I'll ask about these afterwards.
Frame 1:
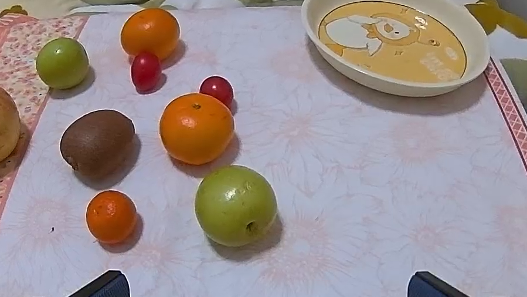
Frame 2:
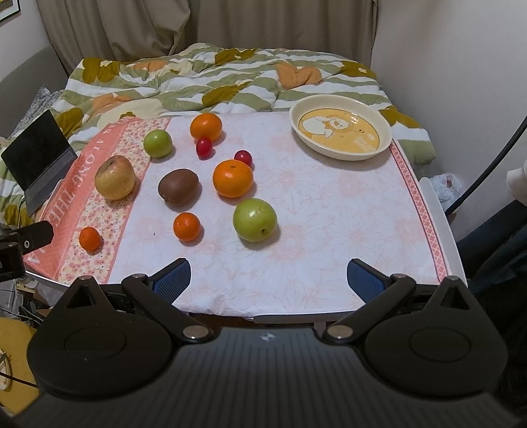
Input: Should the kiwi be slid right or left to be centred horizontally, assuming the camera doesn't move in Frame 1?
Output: Right
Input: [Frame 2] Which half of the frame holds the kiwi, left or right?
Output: Left
